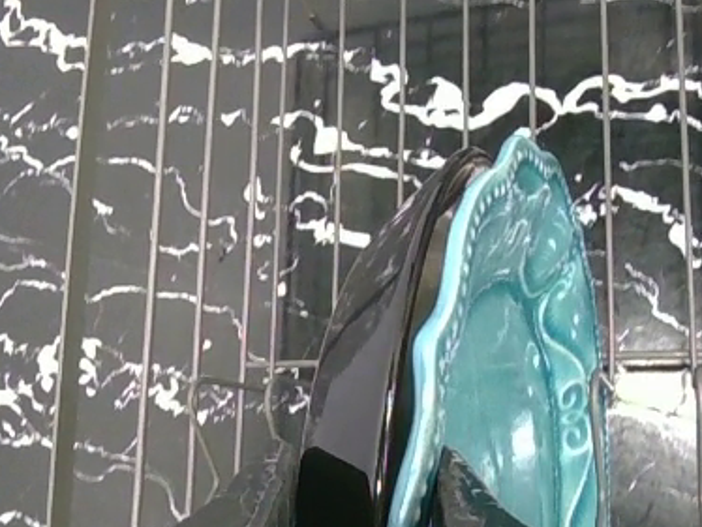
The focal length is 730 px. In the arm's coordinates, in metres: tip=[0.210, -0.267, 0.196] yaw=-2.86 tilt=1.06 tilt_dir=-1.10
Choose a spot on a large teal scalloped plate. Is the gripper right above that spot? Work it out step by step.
Large teal scalloped plate: at (509, 346)
Where the gripper would land: (370, 461)
Error right in the image: about 0.017 m
Error up in the image: about 0.038 m
Image right, in the arm's axes = (cos(yaw), sin(yaw)) = (cos(-2.86), sin(-2.86)) = (-0.961, -0.278)
Image up, in the arm's axes = (-sin(yaw), cos(yaw)) = (0.278, -0.961)
Move = error right * image right + error up * image up = 0.017 * (-0.961, -0.278) + 0.038 * (0.278, -0.961) = (-0.006, -0.041) m
Goal = tip + move = (0.210, -0.267) + (-0.006, -0.041) = (0.204, -0.308) m
Length of the move = sqrt((-0.006)^2 + (-0.041)^2) = 0.041 m
Lined up (within 0.02 m)? 0.041 >= 0.02, so no
